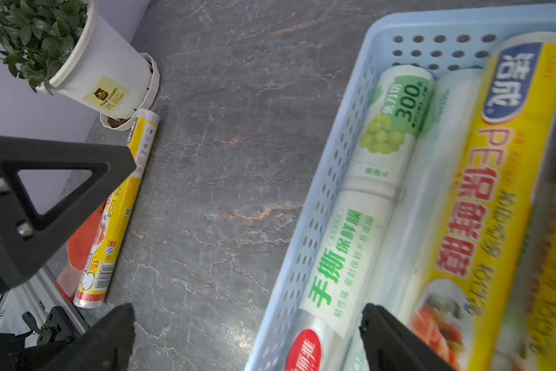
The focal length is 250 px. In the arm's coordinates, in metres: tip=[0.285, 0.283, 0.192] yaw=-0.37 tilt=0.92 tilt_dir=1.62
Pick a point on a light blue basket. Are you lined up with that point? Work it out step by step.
Light blue basket: at (443, 41)
Going straight down, the gripper lands at: (320, 301)
Offset right in the image ≈ 0.118 m
Offset up in the image ≈ 0.184 m
Image right, in the arm's axes = (cos(yaw), sin(yaw)) = (cos(-0.37), sin(-0.37)) = (0.932, -0.362)
Image up, in the arm's axes = (-sin(yaw), cos(yaw)) = (0.362, 0.932)
Move = offset right · image right + offset up · image up = 0.118 · (0.932, -0.362) + 0.184 · (0.362, 0.932) = (0.177, 0.129) m
Goal = tip + move = (0.285, 0.283) + (0.177, 0.129) = (0.462, 0.412) m
Distance to move = √(0.177² + 0.129²) = 0.219 m
Lined up (within 0.02 m)? 0.219 ≥ 0.02, so no
